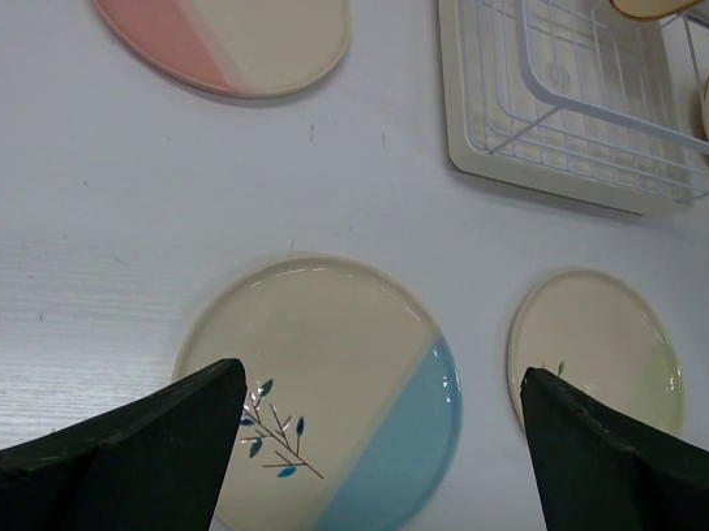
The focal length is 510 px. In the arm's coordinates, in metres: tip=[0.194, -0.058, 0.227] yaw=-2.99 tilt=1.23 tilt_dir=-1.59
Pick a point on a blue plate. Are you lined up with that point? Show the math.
Blue plate: at (326, 404)
Going straight down, the gripper lands at: (253, 432)
Error right in the image ≈ 0.049 m
Error up in the image ≈ 0.022 m
Image right, in the arm's axes = (cos(yaw), sin(yaw)) = (cos(-2.99), sin(-2.99)) = (-0.989, -0.151)
Image up, in the arm's axes = (-sin(yaw), cos(yaw)) = (0.151, -0.989)
Move = error right × image right + error up × image up = 0.049 × (-0.989, -0.151) + 0.022 × (0.151, -0.989) = (-0.045, -0.029) m
New position = tip + move = (0.194, -0.058) + (-0.045, -0.029) = (0.149, -0.087) m
Distance to move = √((-0.045)² + (-0.029)²) = 0.054 m
Lined up (within 0.02 m)? 0.054 ≥ 0.02, so no
